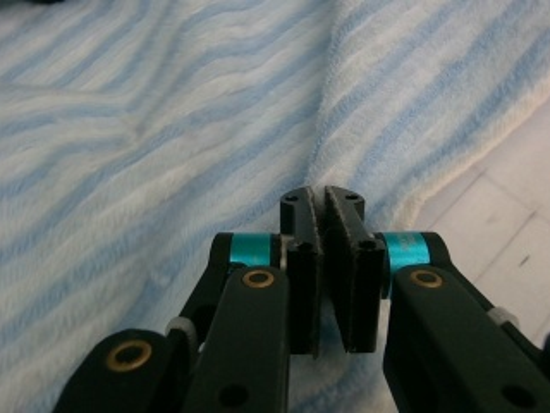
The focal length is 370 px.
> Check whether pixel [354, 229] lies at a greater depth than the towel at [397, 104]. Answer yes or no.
no
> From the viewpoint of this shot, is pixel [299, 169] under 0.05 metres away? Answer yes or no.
no
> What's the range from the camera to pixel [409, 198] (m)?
0.100 metres
